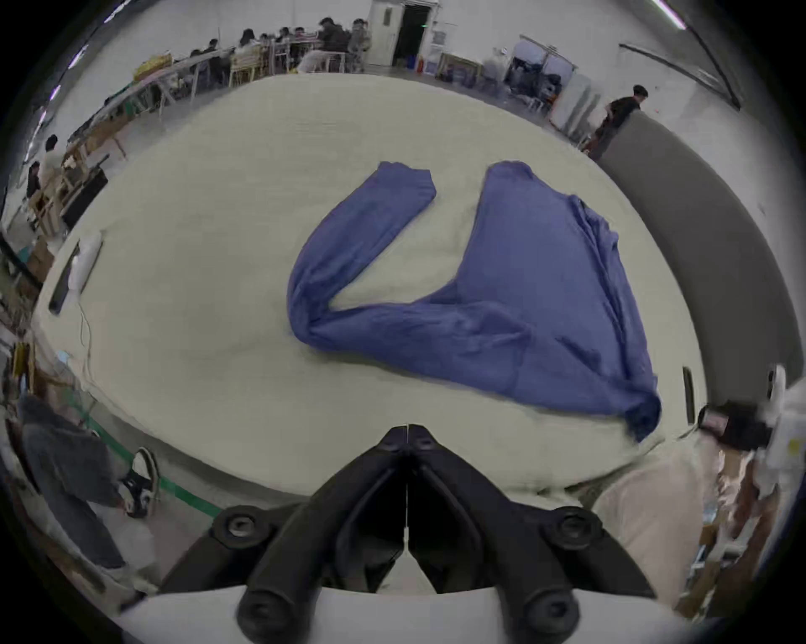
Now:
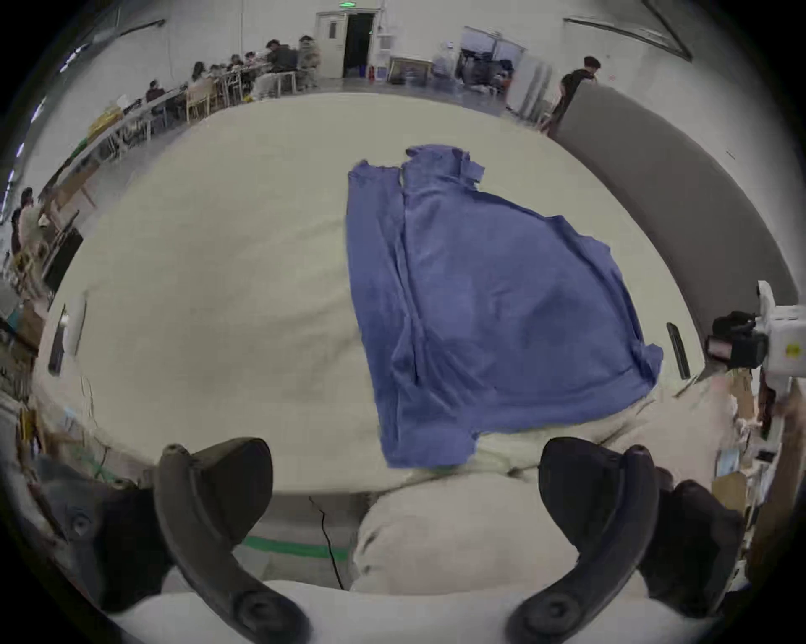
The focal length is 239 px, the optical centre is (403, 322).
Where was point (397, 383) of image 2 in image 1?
moved
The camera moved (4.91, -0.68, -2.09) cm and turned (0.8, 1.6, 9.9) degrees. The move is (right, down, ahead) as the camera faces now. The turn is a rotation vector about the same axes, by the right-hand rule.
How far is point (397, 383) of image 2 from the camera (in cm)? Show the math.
In image 1: it moved, so can't triangulate
Estimated depth ≈ 22.0 cm
